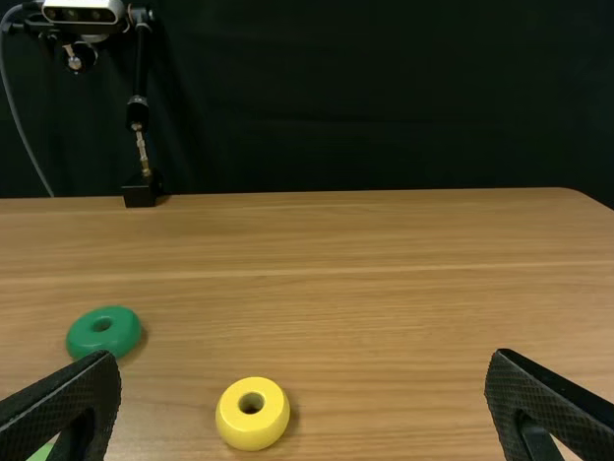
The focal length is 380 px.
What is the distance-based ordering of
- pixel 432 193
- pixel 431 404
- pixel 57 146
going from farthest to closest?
pixel 57 146, pixel 432 193, pixel 431 404

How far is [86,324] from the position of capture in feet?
1.045

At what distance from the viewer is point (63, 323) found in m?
0.351

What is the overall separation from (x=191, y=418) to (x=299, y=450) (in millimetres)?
80

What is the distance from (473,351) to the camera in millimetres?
321

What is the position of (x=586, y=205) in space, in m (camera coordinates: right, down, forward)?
(0.423, -0.038, 0.579)

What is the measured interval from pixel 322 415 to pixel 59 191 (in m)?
0.685

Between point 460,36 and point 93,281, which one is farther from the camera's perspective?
point 460,36

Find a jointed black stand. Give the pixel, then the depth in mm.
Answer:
[137,114], 572 mm

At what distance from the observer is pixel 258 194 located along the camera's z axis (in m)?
0.620

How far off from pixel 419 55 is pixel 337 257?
41.1 cm

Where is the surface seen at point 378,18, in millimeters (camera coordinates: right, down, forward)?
(117, -347, 623)

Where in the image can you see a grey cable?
[17,120]

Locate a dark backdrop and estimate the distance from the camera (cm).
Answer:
[336,92], 67.3 cm

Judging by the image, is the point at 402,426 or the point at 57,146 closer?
the point at 402,426

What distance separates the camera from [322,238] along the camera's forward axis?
492 mm

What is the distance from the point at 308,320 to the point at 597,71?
682 millimetres

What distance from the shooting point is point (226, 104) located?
2.241ft

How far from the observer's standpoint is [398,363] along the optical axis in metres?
0.310

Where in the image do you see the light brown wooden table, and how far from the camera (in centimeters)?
(385, 231), 50.9 centimeters

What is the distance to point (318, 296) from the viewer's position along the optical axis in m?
0.388
